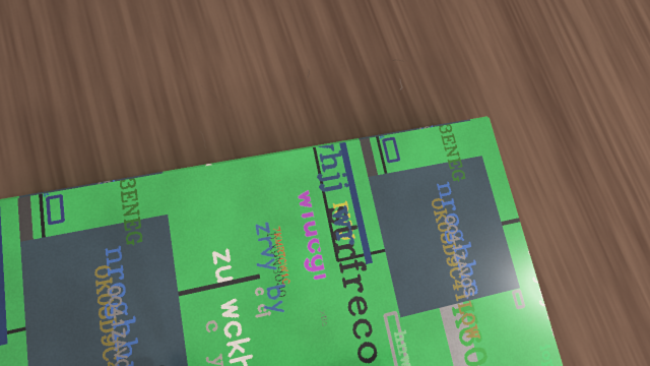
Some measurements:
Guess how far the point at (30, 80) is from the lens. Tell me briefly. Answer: 0.165 m from the camera.
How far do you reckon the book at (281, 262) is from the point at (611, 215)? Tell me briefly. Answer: My estimate is 0.170 m.
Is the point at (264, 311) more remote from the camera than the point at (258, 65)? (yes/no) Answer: no
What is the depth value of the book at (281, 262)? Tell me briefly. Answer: Roughly 0.141 m.
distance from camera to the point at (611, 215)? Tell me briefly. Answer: About 0.182 m from the camera.
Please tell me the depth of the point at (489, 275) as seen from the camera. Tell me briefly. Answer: Roughly 0.149 m.
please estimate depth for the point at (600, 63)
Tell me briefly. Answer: Depth: 0.199 m.
